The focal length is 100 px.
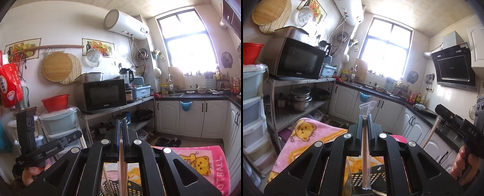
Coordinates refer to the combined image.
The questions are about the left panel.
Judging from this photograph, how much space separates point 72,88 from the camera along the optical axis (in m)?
1.026

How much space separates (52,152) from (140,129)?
138.9 centimetres

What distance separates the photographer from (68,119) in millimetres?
681

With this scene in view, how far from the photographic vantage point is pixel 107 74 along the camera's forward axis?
1383mm

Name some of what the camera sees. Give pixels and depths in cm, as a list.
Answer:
- microwave (104, 94): 85.8 cm

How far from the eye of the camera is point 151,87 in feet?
5.955

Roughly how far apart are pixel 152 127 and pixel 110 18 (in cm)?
199.0

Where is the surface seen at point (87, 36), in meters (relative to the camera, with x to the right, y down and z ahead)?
(-0.479, -0.899, 1.143)

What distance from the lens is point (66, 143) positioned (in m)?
0.155

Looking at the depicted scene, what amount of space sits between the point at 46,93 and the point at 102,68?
0.845 metres

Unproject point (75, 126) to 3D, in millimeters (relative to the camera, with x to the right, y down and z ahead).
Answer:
(-395, 247, 751)

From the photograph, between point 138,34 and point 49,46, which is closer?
point 49,46

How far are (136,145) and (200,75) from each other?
1994 millimetres

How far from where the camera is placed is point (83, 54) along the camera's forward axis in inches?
43.90

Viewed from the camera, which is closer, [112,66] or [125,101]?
[125,101]

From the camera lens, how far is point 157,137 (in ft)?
5.078

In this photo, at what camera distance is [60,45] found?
884mm

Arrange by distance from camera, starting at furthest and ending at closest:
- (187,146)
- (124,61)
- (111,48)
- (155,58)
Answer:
(155,58)
(124,61)
(111,48)
(187,146)
